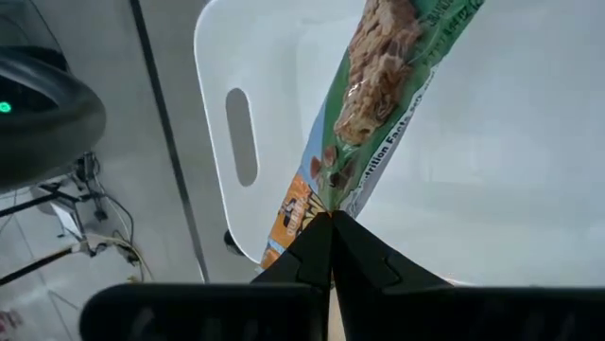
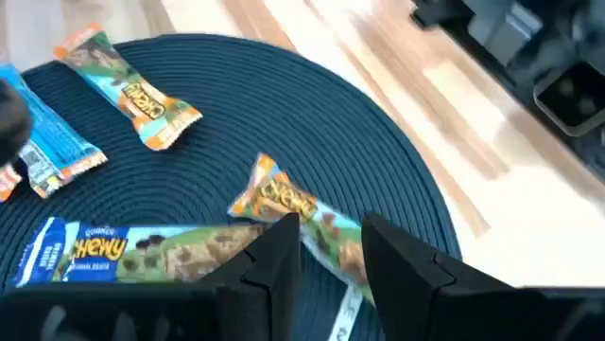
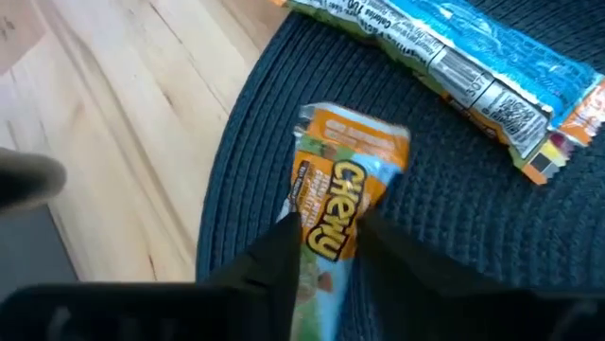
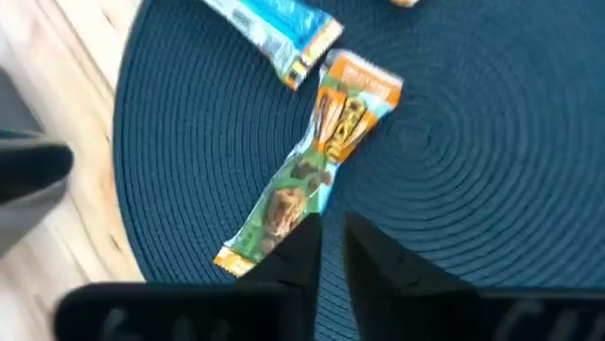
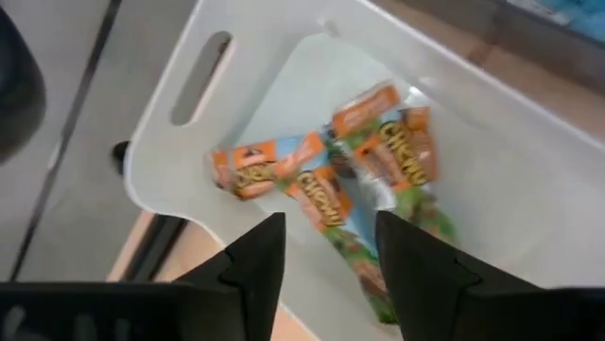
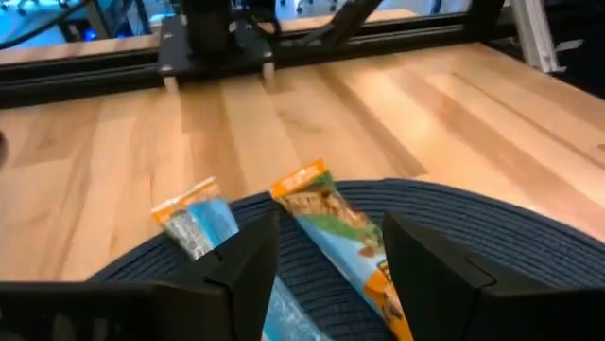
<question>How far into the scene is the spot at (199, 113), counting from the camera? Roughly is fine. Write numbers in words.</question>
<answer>one foot</answer>
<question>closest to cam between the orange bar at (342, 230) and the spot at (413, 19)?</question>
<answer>the orange bar at (342, 230)</answer>
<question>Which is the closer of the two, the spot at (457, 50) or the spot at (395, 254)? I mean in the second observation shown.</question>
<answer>the spot at (395, 254)</answer>
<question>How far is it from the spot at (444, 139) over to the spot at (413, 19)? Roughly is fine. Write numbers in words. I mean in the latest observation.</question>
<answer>one foot</answer>
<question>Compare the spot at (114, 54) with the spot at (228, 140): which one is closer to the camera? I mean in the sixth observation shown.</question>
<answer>the spot at (228, 140)</answer>
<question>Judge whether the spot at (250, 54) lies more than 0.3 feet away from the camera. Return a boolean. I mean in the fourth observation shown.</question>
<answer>true</answer>
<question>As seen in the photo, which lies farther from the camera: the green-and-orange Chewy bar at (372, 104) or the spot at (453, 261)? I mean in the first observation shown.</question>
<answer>the spot at (453, 261)</answer>
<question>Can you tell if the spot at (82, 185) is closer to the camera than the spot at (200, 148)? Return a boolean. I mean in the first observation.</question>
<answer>false</answer>
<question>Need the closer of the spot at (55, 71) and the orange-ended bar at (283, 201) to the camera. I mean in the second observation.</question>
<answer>the orange-ended bar at (283, 201)</answer>
